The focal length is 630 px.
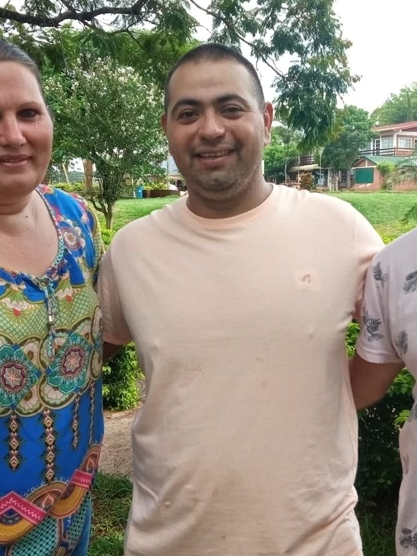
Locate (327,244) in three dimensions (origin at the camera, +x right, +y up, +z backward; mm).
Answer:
(353, 102, -1861)

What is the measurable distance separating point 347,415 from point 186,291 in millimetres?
613

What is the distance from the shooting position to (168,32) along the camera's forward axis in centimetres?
693

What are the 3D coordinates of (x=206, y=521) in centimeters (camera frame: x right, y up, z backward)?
(0, -66, -174)

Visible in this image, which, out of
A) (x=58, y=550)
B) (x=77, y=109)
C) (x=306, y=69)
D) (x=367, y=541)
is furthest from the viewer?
(x=77, y=109)

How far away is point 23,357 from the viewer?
159cm

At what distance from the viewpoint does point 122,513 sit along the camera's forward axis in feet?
14.5

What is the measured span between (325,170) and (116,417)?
1771 inches

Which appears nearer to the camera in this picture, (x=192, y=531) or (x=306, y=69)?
(x=192, y=531)

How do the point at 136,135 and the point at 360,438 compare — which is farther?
the point at 136,135

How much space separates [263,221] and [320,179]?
158 ft

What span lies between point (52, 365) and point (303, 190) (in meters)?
0.99

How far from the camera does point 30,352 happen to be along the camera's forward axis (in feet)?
5.28

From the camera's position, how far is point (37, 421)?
1627mm

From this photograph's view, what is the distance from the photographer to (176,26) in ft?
22.2

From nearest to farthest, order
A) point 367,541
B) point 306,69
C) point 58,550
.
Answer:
point 58,550 → point 367,541 → point 306,69

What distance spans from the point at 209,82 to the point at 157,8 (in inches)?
218

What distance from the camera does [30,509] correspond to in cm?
164

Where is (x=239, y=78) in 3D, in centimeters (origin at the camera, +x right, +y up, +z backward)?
(9, 60, -187)

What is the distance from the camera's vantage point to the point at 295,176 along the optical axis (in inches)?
1970

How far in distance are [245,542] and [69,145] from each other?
1702 cm

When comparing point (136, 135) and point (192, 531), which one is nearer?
point (192, 531)

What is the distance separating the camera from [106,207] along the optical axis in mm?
18772
